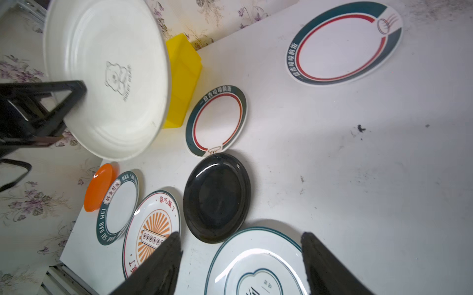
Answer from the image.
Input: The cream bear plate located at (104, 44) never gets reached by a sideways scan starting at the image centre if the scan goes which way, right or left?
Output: right
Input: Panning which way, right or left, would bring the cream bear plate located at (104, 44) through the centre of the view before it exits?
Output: left
